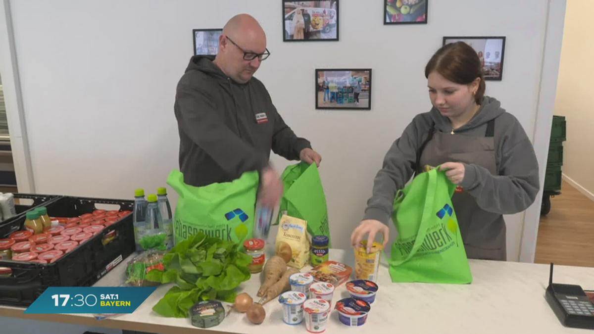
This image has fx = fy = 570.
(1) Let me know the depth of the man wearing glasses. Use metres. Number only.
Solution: 2.09
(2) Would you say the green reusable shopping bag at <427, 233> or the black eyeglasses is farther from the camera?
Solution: black eyeglasses
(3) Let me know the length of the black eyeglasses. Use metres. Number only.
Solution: 0.16
